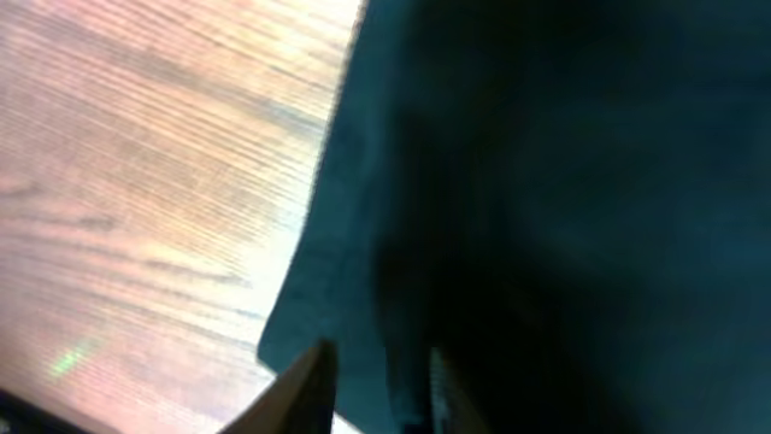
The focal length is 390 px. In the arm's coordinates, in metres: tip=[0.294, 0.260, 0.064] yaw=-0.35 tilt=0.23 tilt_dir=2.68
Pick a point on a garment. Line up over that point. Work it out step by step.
Garment: pixel (549, 133)
Where the gripper would land: (421, 236)
Error right in the picture ~ 0.042 m
Error up in the picture ~ 0.043 m
Picture right, in the arm's axes = (cos(yaw), sin(yaw)) = (cos(-0.35), sin(-0.35)) = (0.939, -0.343)
Picture up, in the arm's axes = (-sin(yaw), cos(yaw)) = (0.343, 0.939)
Move = error right * picture right + error up * picture up = 0.042 * (0.939, -0.343) + 0.043 * (0.343, 0.939) = (0.054, 0.026) m
Target = tip + move = (0.294, 0.260) + (0.054, 0.026) = (0.348, 0.286) m
Length of the move = sqrt(0.054**2 + 0.026**2) = 0.060 m
Lined up before the move (within 0.02 m)? 0.060 >= 0.02, so no
